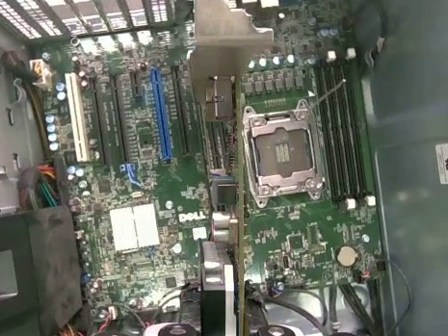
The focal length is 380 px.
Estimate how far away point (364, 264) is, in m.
0.391
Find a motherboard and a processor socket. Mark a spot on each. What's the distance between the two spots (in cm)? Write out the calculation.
Motherboard: pixel (141, 148), depth ≈ 38.1 cm
Processor socket: pixel (282, 147), depth ≈ 38.3 cm
Offset in the image plane ≈ 14.3 cm
Depth offset = 38.3 - 38.1 = 0.2 cm
Total distance = √(offset in the image plane² + depth offset²) = √(14.3² + 0.2²) = 14.3 cm
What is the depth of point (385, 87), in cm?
34.8
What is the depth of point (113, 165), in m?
0.380
